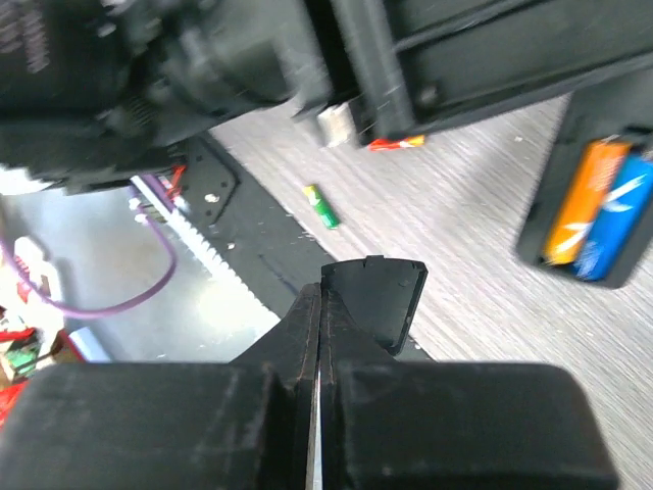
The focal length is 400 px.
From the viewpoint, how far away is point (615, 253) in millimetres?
119

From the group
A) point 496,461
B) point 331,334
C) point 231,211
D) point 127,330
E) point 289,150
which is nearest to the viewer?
point 496,461

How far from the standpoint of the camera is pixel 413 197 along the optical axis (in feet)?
1.025

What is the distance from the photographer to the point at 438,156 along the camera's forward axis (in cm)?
29.5

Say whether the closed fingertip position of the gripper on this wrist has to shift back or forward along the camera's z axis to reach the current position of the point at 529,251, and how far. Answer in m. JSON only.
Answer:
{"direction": "back", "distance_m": 0.018}

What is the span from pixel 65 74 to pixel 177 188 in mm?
335

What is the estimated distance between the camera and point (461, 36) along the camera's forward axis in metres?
0.102

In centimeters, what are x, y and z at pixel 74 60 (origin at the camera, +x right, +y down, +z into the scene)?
(-7.2, -5.2, 11.3)

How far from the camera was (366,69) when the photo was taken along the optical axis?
10.2 centimetres

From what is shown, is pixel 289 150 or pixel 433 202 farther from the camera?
pixel 289 150

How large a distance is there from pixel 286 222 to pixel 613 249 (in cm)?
29.1

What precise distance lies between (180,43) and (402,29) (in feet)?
0.236

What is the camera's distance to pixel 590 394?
0.285 metres

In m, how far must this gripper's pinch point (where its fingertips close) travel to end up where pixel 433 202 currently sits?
0.184

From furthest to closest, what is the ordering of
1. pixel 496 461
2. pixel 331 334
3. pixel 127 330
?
pixel 127 330
pixel 331 334
pixel 496 461

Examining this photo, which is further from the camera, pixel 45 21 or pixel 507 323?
pixel 507 323

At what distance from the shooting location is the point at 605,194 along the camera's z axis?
0.114 meters

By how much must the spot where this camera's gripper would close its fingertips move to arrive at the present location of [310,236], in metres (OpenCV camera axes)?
(-0.013, -0.026, 0.222)

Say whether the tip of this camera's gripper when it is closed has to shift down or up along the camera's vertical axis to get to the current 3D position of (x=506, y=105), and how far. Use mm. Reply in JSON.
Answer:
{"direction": "up", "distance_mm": 54}

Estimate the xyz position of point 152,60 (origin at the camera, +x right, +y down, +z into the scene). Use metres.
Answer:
(-0.059, -0.062, 0.134)

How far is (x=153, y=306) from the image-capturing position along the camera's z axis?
52.4 centimetres

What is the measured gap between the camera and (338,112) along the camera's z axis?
0.106 metres

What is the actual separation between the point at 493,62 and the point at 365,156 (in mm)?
222

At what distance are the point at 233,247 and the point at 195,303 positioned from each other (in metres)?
0.106

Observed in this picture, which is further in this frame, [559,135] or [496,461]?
[559,135]

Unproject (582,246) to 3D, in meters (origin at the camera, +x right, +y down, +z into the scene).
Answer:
(0.079, 0.001, 0.123)

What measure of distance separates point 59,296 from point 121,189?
253 millimetres
